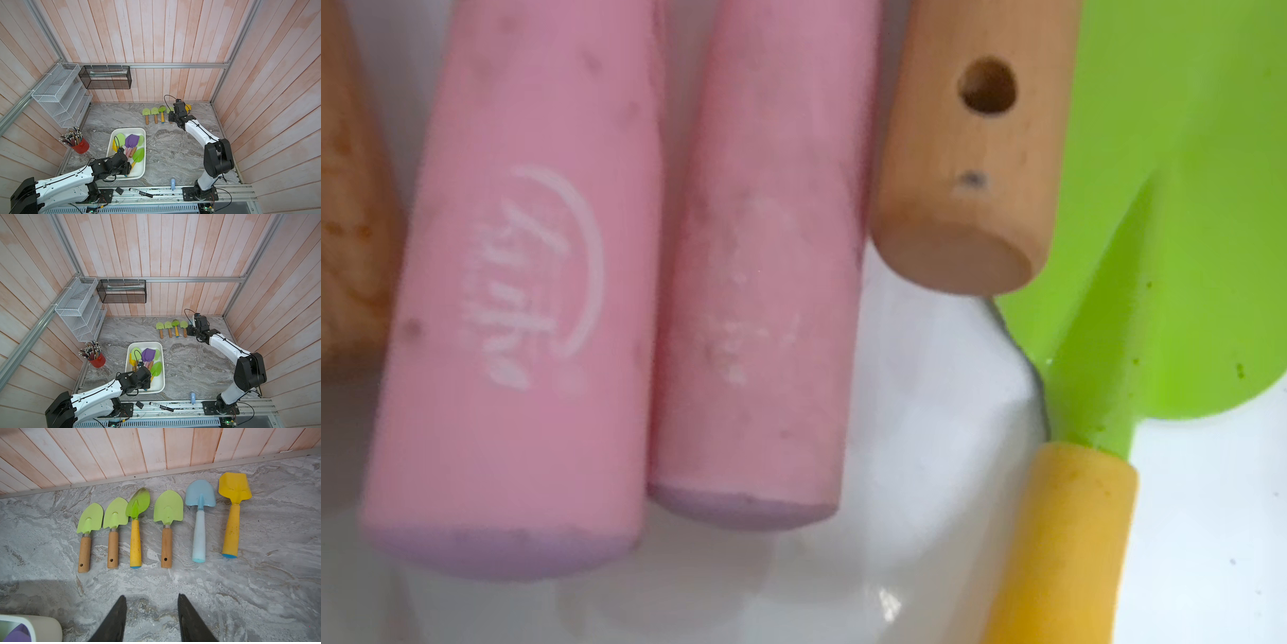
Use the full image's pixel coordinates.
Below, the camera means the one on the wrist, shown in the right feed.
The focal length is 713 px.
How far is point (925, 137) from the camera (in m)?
0.08
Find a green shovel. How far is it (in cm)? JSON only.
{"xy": [1140, 337], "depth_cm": 11.9}
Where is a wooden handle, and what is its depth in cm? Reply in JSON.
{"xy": [985, 39], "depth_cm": 8.3}
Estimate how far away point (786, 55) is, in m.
0.08
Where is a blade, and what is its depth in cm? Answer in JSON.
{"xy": [1240, 93], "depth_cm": 12.0}
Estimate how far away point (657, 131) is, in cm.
8.0
